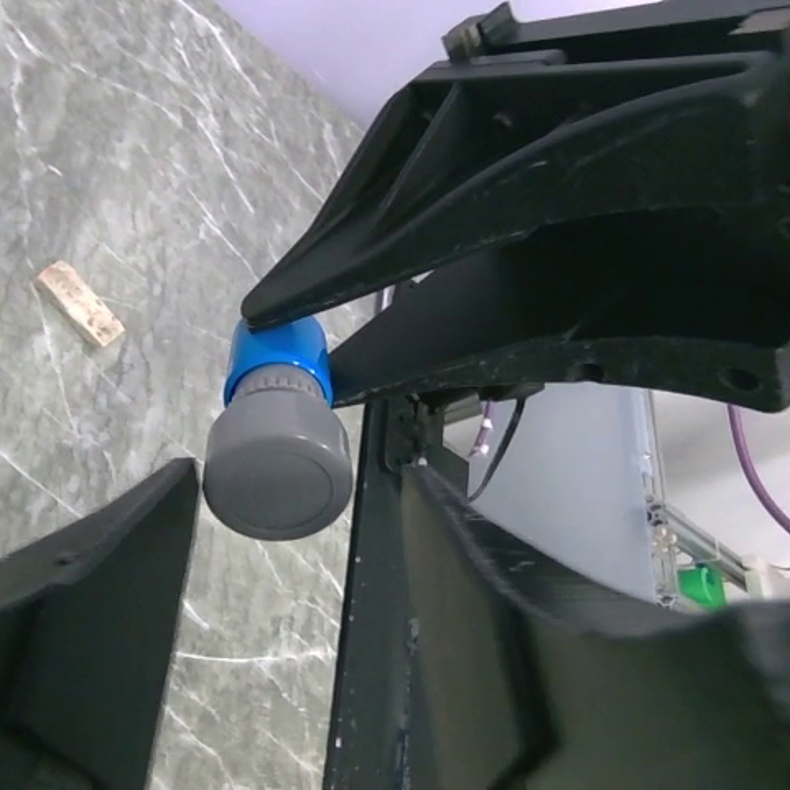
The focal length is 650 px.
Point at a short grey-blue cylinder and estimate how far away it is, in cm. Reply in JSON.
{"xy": [278, 469], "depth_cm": 13.3}
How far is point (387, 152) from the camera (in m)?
0.173
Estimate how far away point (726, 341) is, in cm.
13.4
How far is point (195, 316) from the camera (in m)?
0.442
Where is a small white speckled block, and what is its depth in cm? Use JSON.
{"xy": [61, 283], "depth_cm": 37.0}
